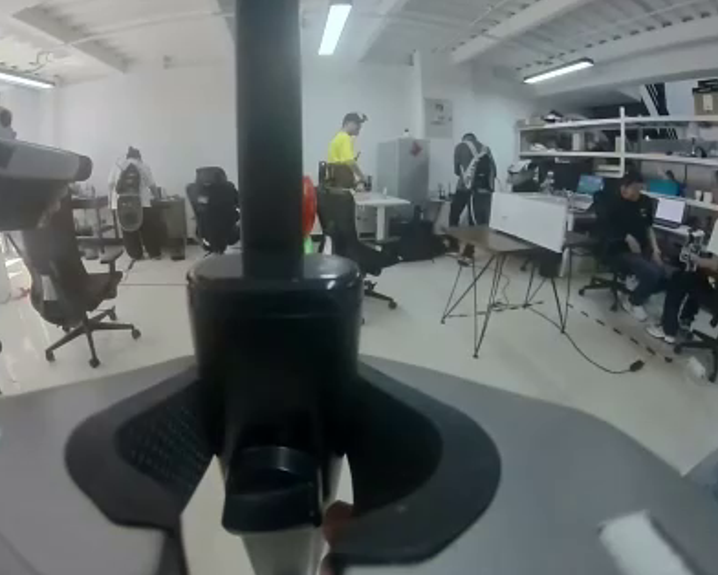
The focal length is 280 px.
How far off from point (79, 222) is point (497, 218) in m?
5.082

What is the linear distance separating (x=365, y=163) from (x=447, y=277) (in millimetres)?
1933

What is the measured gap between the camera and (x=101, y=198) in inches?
102.92

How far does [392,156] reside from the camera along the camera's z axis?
3.307 meters

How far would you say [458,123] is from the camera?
3645 millimetres

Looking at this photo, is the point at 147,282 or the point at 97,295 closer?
the point at 97,295

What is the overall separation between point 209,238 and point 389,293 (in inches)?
69.17

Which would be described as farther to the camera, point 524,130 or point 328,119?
point 524,130

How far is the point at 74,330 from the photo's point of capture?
1274 mm

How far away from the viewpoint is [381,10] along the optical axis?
1.943 m

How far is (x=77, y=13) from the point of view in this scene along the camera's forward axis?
2.835ft

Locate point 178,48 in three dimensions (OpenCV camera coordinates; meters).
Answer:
(-2.207, -3.035, 2.180)

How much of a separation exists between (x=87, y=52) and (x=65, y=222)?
283.1 centimetres

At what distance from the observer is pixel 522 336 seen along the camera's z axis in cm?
205.2

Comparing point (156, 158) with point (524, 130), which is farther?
point (524, 130)

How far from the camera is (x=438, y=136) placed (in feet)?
11.825

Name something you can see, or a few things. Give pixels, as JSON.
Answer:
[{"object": "smooth round black fitting", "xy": [270, 310]}]

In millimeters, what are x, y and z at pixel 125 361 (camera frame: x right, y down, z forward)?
(-1390, 549, 1357)
